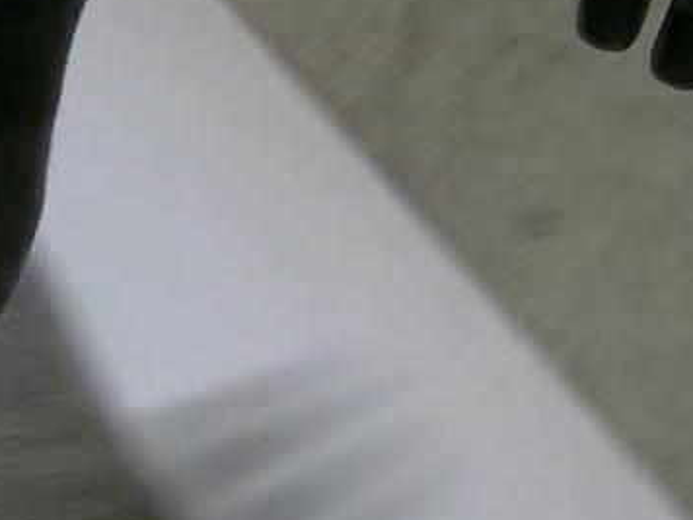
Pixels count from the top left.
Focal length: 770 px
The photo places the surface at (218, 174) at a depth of 45.8 cm.
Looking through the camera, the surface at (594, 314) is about 56.2 cm away.
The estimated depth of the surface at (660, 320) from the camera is 53.8 cm.
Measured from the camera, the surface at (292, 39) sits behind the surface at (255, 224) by 24.1 cm.
